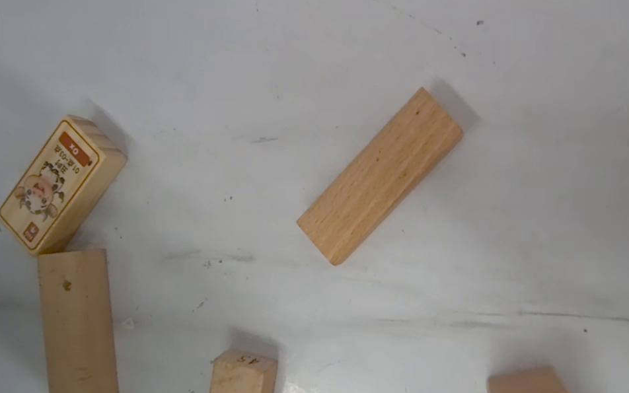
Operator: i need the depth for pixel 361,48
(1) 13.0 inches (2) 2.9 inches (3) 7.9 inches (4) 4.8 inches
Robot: 3
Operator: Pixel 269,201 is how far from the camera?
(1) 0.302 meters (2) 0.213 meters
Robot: 2
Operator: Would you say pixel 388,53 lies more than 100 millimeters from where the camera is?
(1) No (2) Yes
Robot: 2
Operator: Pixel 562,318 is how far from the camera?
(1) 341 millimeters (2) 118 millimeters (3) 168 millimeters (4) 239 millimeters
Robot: 3
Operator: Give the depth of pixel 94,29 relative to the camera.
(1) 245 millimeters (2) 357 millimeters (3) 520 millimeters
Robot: 1
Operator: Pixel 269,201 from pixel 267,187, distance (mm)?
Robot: 6 millimeters
